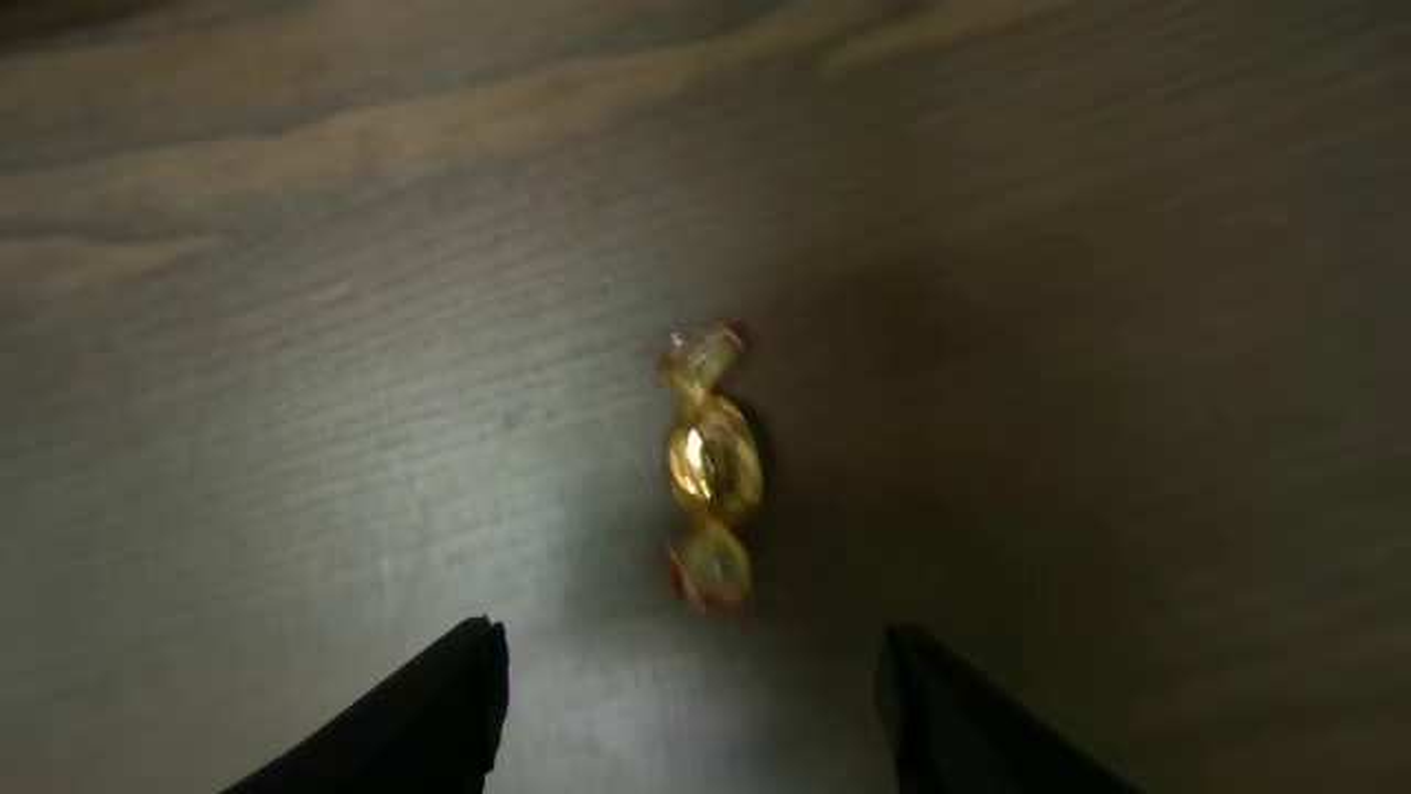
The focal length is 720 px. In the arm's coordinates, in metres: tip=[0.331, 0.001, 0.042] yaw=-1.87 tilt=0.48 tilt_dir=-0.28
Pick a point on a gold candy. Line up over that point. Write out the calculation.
Gold candy: pixel (711, 464)
Where the gripper would land: (708, 551)
Offset right in the picture ≈ 0.000 m
Offset up in the picture ≈ 0.018 m
Picture right, in the arm's axes = (cos(yaw), sin(yaw)) = (cos(-1.87), sin(-1.87)) = (-0.295, -0.956)
Picture up, in the arm's axes = (-sin(yaw), cos(yaw)) = (0.956, -0.295)
Move = offset right · picture right + offset up · picture up = 0.000 · (-0.295, -0.956) + 0.018 · (0.956, -0.295) = (0.017, -0.005) m
Target = tip + move = (0.331, 0.001) + (0.017, -0.005) = (0.348, -0.004) m
Length of the move = √(0.017² + (-0.005)²) = 0.018 m
Lined up to begin with (within 0.02 m)? 0.018 < 0.02, so yes
